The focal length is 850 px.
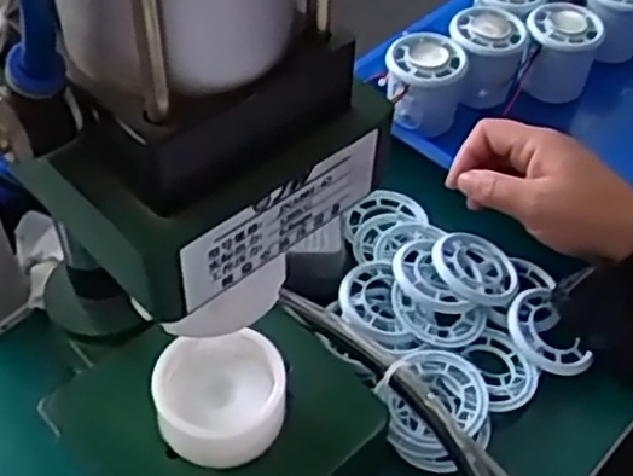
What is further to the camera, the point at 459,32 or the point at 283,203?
the point at 459,32

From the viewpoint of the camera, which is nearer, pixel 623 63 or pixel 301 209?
pixel 301 209

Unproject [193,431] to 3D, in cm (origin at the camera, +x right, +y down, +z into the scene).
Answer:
(-5.5, 8.7, 38.4)

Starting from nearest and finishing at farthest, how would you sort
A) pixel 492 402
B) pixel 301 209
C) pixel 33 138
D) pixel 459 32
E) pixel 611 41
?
pixel 33 138 → pixel 301 209 → pixel 492 402 → pixel 459 32 → pixel 611 41

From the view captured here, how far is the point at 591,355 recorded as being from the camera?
1.617 ft

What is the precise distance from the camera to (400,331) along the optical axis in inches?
19.43

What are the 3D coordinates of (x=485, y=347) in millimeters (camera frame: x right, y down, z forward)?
(100, 65, 502)

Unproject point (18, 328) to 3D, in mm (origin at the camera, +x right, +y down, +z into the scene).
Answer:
(-173, 52, 500)

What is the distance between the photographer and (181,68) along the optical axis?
22.0 cm

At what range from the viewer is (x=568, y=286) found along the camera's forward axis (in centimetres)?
47.7

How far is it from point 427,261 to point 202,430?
201 mm

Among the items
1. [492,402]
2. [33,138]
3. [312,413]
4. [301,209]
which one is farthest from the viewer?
[492,402]

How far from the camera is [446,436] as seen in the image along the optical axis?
439 millimetres

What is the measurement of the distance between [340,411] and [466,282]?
129 millimetres

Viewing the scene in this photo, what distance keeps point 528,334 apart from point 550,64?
25.5 centimetres

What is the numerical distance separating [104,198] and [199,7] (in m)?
0.062

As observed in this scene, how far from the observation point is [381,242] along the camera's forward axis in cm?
55.4

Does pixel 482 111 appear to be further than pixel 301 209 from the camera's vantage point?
Yes

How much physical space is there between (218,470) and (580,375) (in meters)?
0.222

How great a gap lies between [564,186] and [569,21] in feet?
0.782

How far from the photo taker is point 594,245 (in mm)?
491

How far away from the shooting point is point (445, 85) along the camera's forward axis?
0.597 meters

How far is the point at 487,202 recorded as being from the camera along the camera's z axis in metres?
0.523
